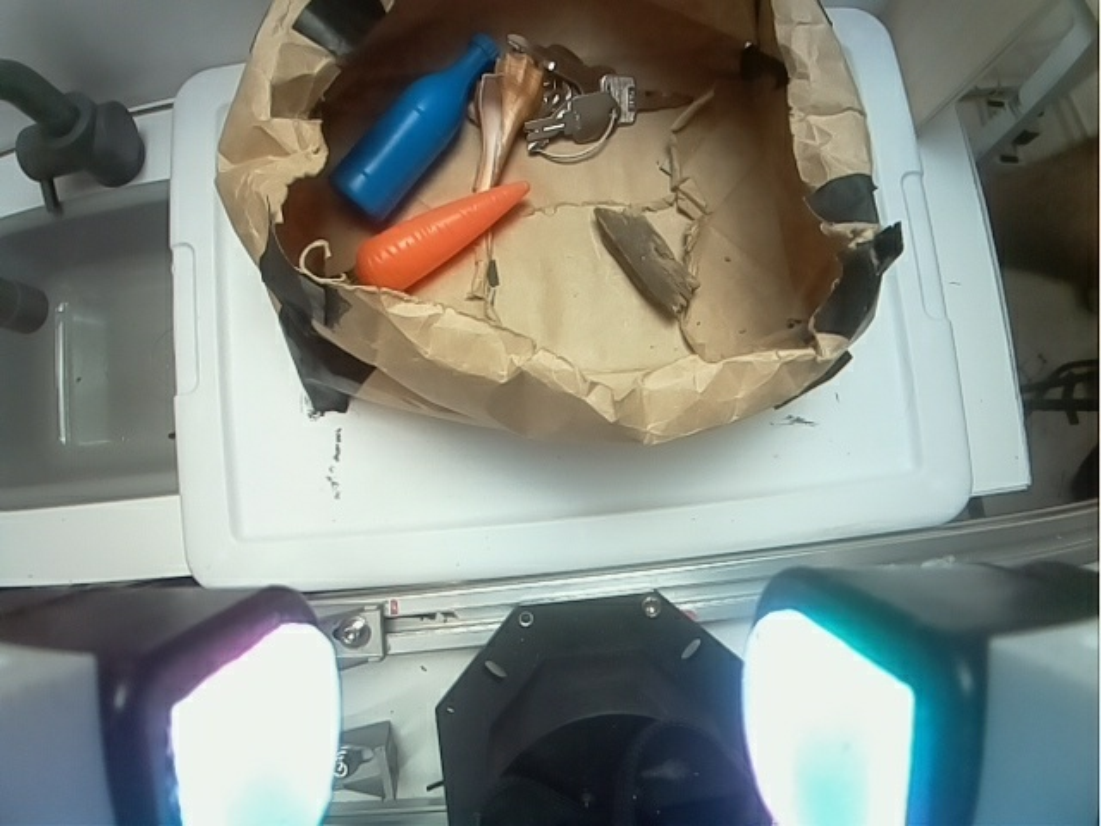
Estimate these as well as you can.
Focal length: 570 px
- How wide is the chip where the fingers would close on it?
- Maybe 2.5 cm.
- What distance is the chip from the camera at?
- The chip sits about 28.8 cm away.
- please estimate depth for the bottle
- Its depth is about 28.6 cm.
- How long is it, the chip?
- close to 6.6 cm
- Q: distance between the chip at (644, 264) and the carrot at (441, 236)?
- Roughly 10.4 cm in a straight line.
